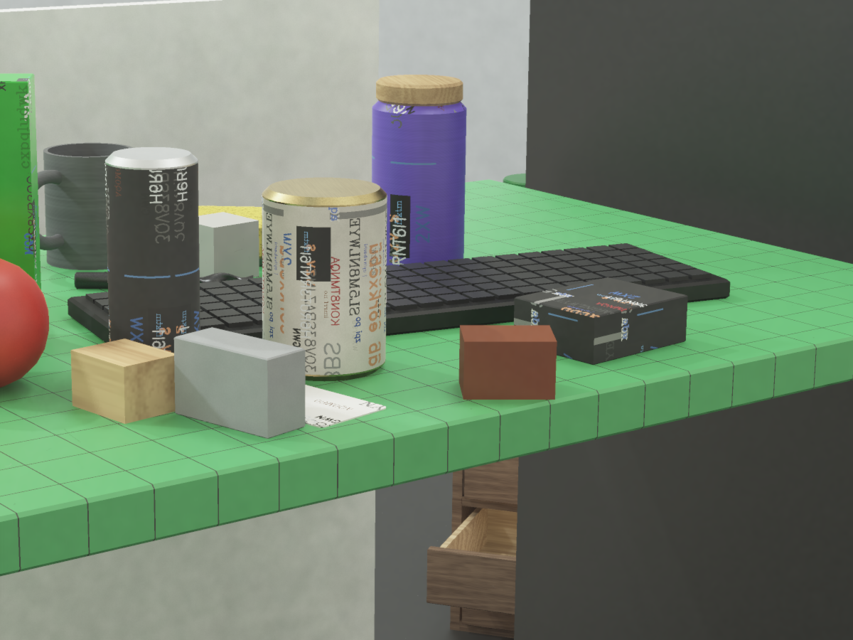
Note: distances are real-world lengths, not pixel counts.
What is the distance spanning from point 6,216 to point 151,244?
0.13 metres

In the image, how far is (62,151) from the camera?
1.54m

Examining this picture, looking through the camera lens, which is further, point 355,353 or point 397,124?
point 397,124

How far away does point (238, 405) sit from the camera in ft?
3.68

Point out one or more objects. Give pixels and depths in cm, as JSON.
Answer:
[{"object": "can", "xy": [326, 274], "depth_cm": 120.6}, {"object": "box", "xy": [605, 318], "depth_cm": 126.9}]

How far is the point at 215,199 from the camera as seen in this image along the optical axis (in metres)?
1.94

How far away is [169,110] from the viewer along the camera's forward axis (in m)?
1.89

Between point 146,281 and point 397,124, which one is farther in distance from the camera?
point 397,124

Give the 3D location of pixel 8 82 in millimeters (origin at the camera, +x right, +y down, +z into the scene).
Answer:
(-251, -143, 1248)

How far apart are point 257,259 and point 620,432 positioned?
36.6 cm

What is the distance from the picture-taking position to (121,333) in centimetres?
120.0

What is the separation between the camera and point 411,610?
2.86 meters

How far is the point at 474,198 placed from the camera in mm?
1798

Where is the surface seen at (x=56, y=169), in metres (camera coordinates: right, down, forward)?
(-0.266, -0.108, 1.494)

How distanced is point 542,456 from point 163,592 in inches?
15.15

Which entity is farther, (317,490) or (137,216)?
(137,216)

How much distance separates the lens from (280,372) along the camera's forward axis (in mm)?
1112

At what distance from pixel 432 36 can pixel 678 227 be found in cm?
254.4
